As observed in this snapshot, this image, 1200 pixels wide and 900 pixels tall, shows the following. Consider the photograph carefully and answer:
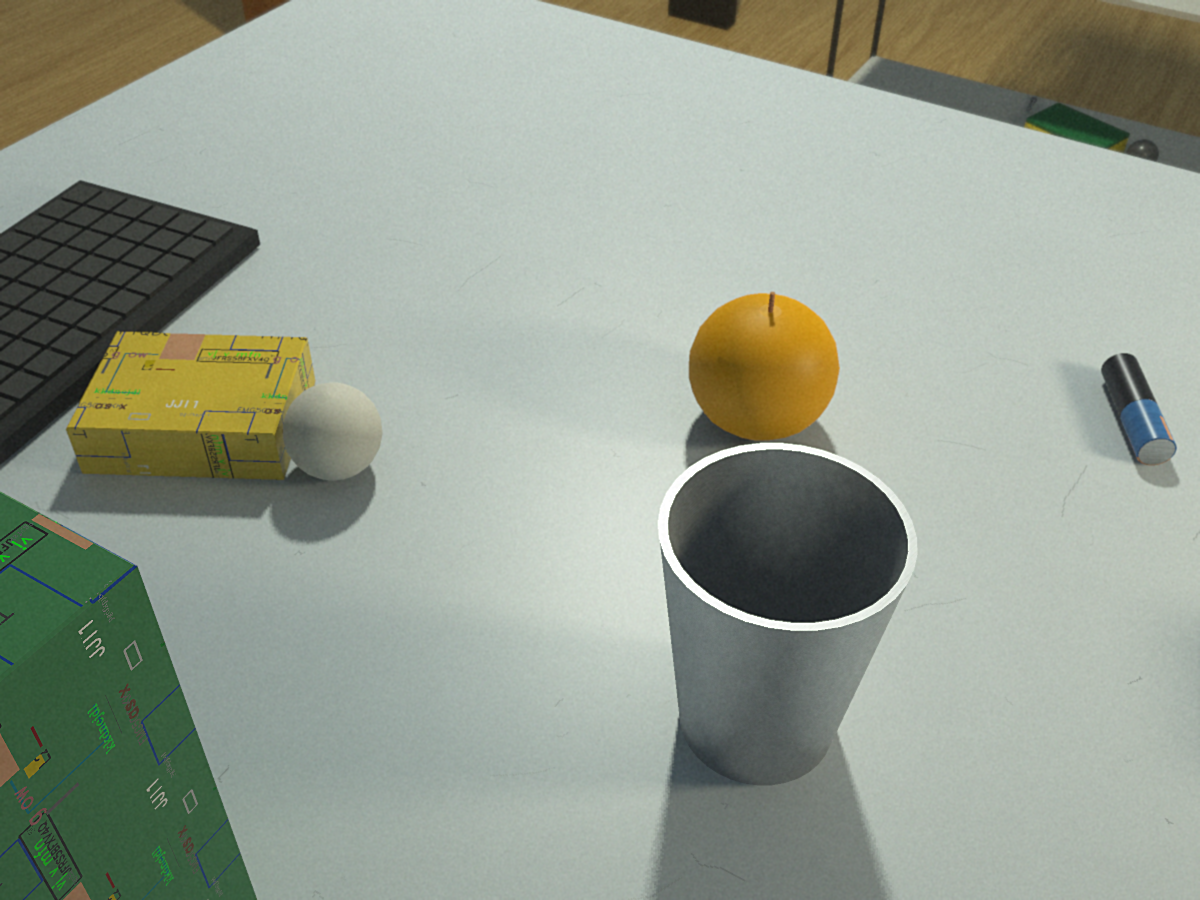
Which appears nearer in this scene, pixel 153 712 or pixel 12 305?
pixel 153 712

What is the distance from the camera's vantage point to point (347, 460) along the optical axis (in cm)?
55.8

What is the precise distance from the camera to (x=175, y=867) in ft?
1.213

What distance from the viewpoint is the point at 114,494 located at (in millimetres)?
573

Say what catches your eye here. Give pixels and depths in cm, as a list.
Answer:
- cup [783, 568]: 47.4 cm
- ball [332, 431]: 55.1 cm

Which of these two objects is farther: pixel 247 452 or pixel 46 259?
pixel 46 259

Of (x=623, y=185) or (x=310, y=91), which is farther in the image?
(x=310, y=91)

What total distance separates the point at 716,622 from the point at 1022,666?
0.179m

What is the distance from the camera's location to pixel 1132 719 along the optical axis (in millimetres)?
487

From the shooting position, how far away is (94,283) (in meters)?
0.667

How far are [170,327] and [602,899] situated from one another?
40.0cm

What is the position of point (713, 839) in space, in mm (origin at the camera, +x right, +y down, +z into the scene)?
(41, 141, 447)

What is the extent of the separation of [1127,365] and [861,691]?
248 mm

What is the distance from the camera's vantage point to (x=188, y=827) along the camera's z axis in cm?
36.8

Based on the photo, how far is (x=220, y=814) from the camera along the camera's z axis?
38.1cm

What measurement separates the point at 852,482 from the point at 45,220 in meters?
0.513

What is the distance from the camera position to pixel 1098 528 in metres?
0.564

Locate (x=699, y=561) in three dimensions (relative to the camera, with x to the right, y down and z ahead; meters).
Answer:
(0.037, 0.041, 0.460)
